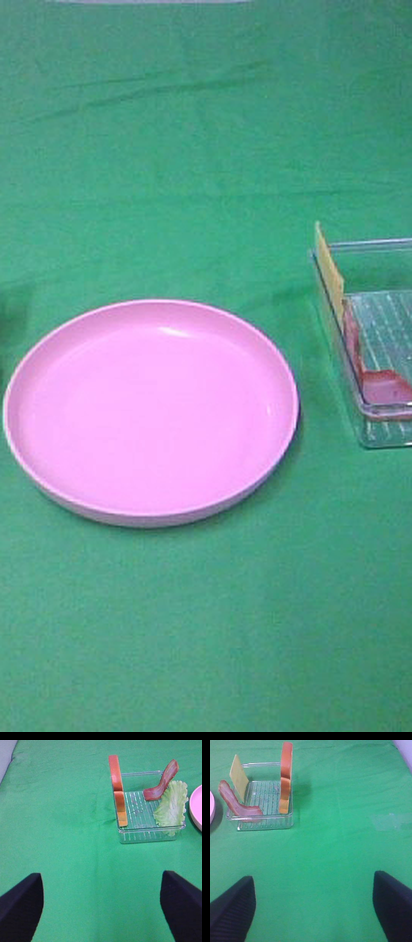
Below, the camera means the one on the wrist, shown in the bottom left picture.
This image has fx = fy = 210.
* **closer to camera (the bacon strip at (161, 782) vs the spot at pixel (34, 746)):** The bacon strip at (161, 782)
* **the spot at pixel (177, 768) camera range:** 0.455 m
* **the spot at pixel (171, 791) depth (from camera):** 0.458 m
